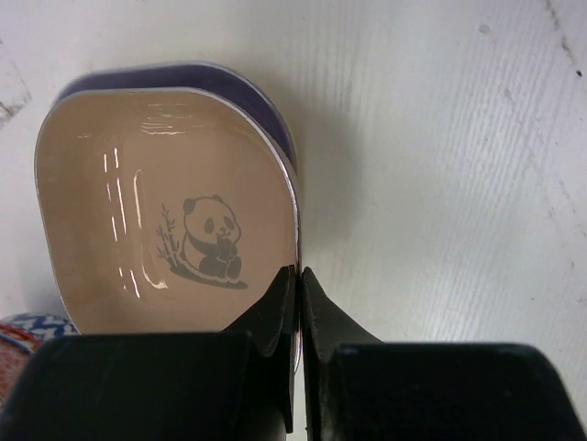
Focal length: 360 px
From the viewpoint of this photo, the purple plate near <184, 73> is 18.8 centimeters away.
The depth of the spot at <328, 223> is 21.6 centimeters.
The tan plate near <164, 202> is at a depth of 20.3 centimeters.
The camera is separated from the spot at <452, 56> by 17.3 centimeters.
